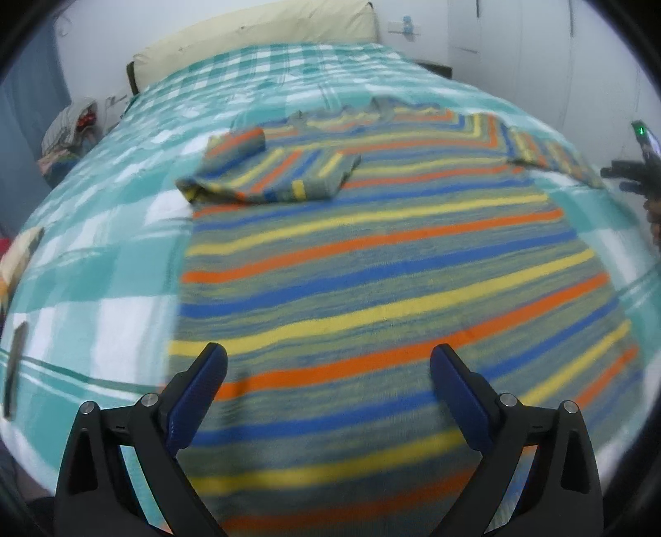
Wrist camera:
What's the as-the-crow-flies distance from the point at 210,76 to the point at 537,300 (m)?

1.593 m

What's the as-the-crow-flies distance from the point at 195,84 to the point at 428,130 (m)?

1.369 m

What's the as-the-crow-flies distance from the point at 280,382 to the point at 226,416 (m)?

0.037 m

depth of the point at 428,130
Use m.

0.298 m

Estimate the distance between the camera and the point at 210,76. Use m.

0.972 m

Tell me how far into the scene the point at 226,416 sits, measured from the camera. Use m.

0.114 m

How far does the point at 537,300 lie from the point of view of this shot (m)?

0.132 m

